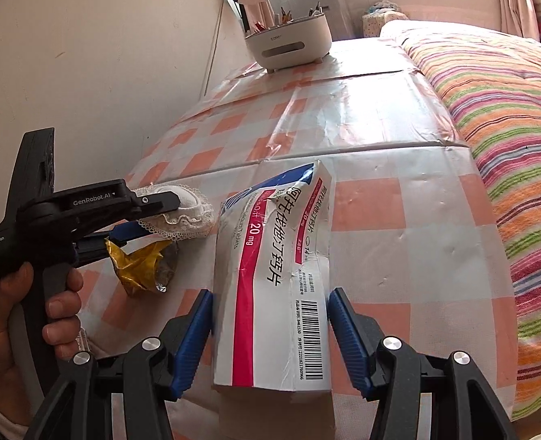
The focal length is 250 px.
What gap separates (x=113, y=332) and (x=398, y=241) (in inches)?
10.40

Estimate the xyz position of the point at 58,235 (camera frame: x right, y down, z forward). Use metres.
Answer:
(-0.143, 0.007, 0.123)

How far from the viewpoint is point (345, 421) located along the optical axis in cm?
9.4

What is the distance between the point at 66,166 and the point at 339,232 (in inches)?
26.00

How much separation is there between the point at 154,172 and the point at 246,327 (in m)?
0.398

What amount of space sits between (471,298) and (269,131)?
30.2 cm

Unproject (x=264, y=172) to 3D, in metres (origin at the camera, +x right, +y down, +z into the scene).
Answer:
(-0.007, -0.051, 0.266)

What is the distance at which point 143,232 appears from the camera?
22.5 centimetres

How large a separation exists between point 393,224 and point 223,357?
145 mm

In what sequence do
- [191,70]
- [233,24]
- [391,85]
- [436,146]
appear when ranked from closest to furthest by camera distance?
[436,146], [391,85], [191,70], [233,24]

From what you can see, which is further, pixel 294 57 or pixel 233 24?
pixel 233 24

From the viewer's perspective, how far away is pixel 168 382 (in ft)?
0.194

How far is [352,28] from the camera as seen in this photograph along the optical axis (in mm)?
1531

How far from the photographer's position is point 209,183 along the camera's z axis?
0.970 feet

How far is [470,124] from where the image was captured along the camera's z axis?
22.9 centimetres

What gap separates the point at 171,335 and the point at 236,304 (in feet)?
0.091

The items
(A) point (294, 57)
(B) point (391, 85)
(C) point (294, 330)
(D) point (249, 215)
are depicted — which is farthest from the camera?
(A) point (294, 57)

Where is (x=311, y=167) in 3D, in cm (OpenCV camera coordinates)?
(2.4, -3.0, 14.2)

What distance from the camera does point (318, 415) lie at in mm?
78

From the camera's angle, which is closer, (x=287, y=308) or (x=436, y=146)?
(x=287, y=308)

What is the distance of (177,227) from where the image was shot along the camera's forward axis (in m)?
0.209

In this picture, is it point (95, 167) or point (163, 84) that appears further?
point (163, 84)

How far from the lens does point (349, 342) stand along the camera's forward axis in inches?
3.17
